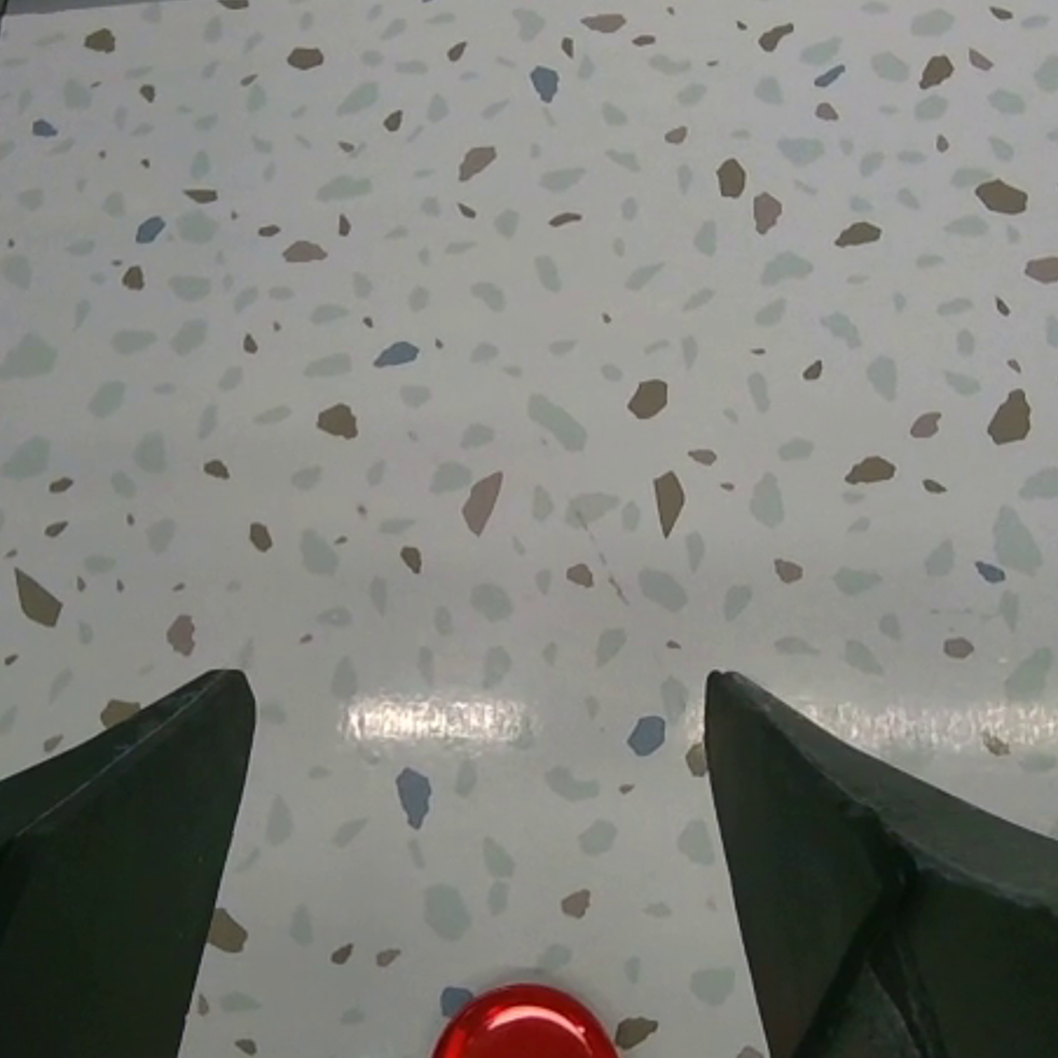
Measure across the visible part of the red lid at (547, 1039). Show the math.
Physical size ≈ 5.7 cm
Endpoints: (438, 1039), (612, 1039)
Size in pixels = 612 − 438 = 174 px
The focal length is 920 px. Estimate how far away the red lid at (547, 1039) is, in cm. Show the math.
Depth = focal length × physical size ÷ size in pixels = 920 × 5.7 ÷ 174 = 30.1 cm
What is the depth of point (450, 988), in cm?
31.7
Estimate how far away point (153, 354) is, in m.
0.411
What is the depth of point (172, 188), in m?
0.439
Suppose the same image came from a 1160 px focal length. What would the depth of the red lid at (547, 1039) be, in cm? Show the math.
Depth = focal length × physical size ÷ size in pixels = 1160 × 5.7 ÷ 174 = 38.0 cm
